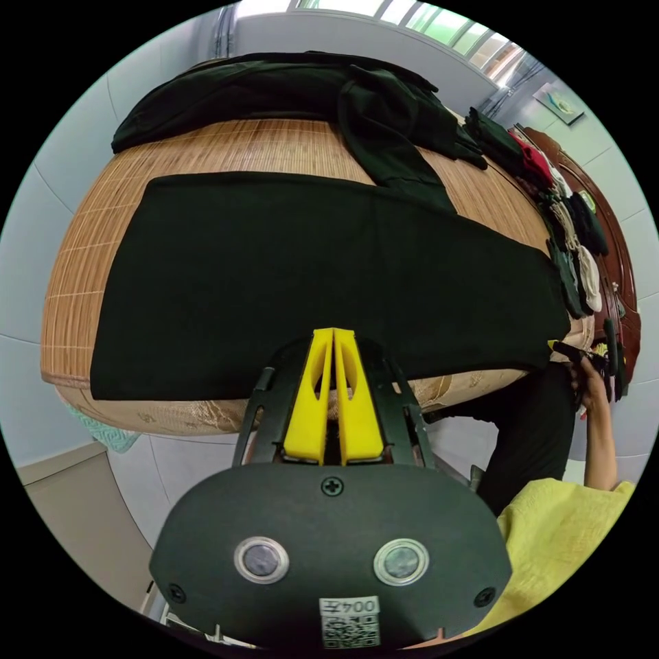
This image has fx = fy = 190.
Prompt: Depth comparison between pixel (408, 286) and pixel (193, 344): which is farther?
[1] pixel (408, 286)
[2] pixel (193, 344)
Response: [1] pixel (408, 286)

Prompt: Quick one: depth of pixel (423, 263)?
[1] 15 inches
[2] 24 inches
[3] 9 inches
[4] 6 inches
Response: [3] 9 inches

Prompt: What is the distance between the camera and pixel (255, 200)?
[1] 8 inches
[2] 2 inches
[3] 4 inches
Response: [1] 8 inches

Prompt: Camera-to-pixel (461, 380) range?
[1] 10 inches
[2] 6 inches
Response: [1] 10 inches

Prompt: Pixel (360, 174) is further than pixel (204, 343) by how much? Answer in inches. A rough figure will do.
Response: 4 inches.

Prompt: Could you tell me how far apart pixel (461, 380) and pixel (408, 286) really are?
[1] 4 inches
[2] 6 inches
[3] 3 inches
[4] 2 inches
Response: [2] 6 inches

